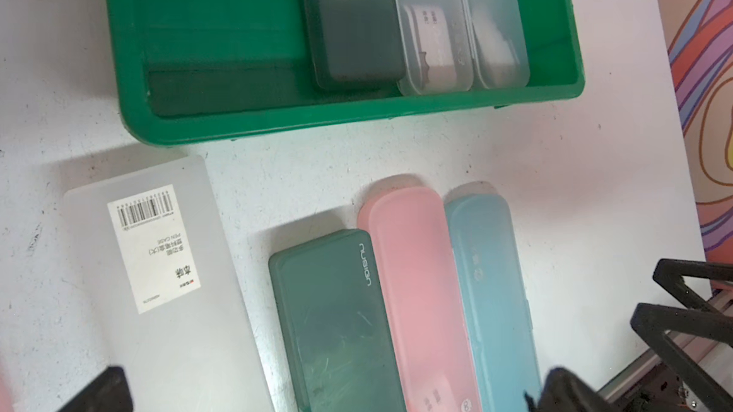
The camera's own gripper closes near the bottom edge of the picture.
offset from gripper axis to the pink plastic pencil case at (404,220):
right 2.1 in / down 3.8 in
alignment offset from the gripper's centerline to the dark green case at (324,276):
left 0.2 in / down 3.9 in
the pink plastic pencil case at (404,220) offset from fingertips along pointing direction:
7.8 in
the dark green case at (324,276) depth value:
10.6 in
